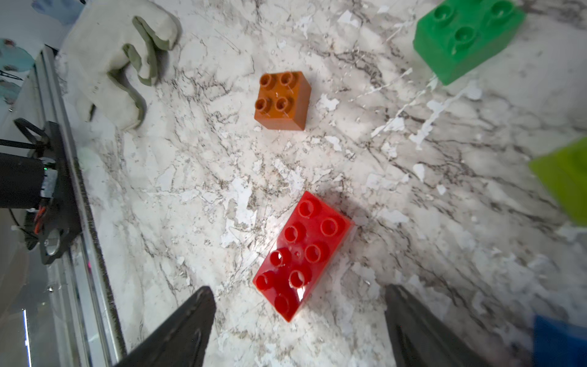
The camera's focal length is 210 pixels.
The camera sees point [215, 295] at a depth of 162 mm.
In the real scene, point [125, 182] and point [166, 346] are separated by 231 mm, point to point.
Point [225, 157] is at a depth of 177 mm.
The camera's distance to point [64, 150] comes out to 298 mm.
Seen from the camera, of point [507, 340] and point [166, 346] the further one is point [507, 340].
